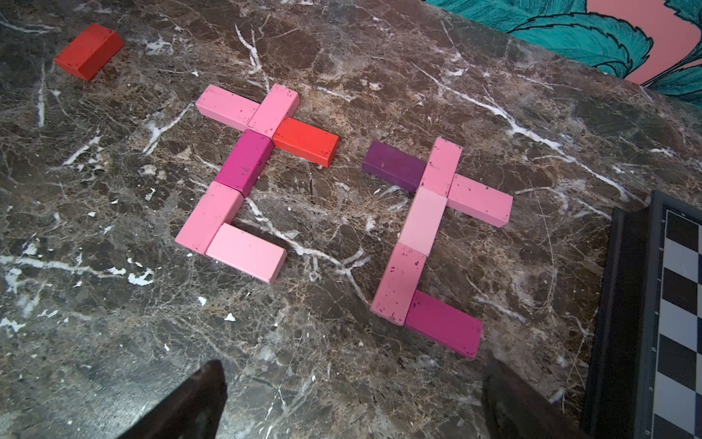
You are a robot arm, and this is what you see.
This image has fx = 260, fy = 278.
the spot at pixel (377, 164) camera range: 0.258 m
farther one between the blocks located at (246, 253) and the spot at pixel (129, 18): the spot at pixel (129, 18)
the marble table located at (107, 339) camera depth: 0.203 m
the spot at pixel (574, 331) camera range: 0.229 m
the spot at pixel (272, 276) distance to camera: 0.218 m
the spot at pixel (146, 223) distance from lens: 0.237 m
